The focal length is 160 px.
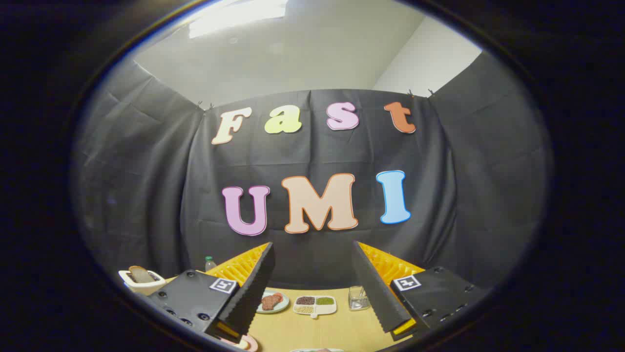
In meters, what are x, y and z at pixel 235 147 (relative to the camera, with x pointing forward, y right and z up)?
(0.861, -0.492, 0.243)

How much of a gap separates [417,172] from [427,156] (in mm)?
155

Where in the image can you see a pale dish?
[317,350]

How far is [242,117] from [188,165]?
1.761 ft

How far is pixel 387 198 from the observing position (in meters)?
0.757

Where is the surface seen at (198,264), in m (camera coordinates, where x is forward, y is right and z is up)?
(0.660, -0.737, -0.587)

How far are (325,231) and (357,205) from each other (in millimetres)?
214

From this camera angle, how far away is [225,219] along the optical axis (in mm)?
773

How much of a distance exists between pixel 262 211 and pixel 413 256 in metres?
0.858

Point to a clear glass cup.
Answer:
(358,298)

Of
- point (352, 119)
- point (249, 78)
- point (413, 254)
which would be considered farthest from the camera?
point (249, 78)

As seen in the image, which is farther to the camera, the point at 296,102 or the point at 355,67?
the point at 355,67

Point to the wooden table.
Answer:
[332,330]

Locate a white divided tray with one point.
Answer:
[315, 305]

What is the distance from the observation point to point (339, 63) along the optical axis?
145.7 centimetres

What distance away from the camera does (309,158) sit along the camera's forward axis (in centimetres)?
81.4

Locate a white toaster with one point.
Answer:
[141,282]

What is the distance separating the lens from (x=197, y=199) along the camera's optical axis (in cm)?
79.4

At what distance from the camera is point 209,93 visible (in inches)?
60.16

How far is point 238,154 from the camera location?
849mm

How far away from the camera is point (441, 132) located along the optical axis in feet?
2.693

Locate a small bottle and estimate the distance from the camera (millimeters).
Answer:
(209, 263), 474 millimeters

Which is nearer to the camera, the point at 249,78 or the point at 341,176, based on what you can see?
the point at 341,176
